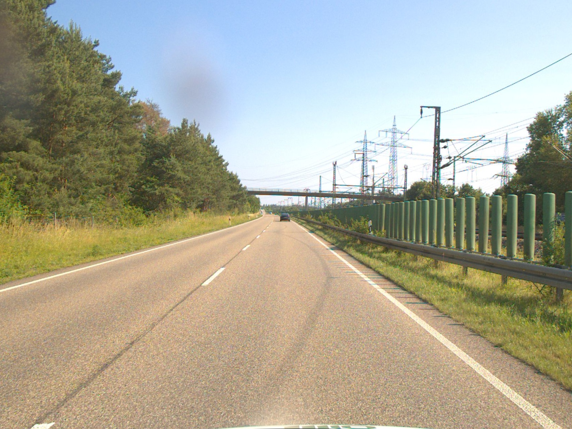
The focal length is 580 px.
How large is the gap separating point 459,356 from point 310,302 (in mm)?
3978

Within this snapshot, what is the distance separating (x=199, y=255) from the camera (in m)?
21.1

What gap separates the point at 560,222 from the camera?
10218 mm

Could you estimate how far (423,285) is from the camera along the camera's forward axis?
11615 millimetres

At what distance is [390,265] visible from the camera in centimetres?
1598

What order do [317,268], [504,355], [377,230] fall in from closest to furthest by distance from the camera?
[504,355]
[317,268]
[377,230]

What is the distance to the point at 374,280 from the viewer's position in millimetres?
13643

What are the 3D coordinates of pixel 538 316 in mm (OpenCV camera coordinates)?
(3703, 1428, 8379)

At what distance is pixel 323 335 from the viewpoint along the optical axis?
24.0ft

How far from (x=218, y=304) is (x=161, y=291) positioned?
2011mm

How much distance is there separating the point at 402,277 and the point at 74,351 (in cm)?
825

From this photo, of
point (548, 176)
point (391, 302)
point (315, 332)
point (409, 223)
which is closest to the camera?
point (315, 332)

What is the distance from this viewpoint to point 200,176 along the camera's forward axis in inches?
2526

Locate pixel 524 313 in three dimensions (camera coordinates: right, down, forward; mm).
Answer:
(3712, 1469, 8920)

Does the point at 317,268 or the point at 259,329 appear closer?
the point at 259,329

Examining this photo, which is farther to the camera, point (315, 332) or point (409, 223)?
point (409, 223)

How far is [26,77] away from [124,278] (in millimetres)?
13581

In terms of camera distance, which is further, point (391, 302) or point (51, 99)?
point (51, 99)

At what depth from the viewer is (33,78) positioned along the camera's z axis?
23673 millimetres

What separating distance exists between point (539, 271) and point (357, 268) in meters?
6.78

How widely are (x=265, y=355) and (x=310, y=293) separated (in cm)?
509

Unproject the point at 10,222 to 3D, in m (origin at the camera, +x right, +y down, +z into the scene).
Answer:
(-9.40, 0.27, 19.93)

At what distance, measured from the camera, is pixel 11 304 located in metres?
9.76
